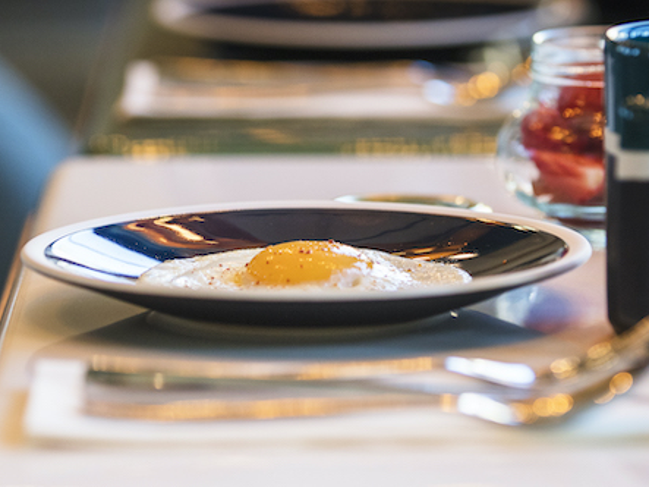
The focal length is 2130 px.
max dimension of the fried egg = 11.7 centimeters
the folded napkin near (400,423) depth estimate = 66.1 centimeters
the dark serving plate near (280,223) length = 20.7 centimeters
